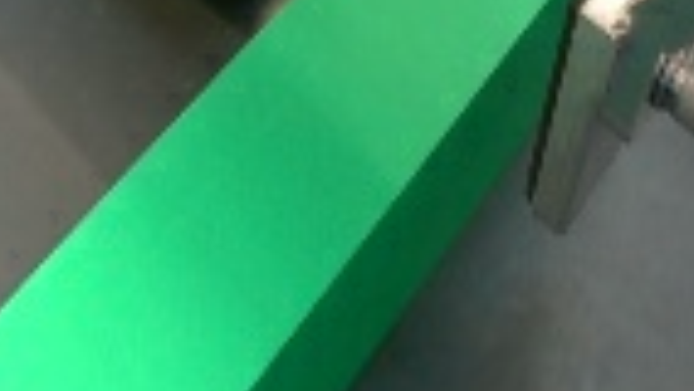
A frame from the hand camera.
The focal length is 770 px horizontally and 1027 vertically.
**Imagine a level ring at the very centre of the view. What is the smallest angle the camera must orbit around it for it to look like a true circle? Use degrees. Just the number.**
33

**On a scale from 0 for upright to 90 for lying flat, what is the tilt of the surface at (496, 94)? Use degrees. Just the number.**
1

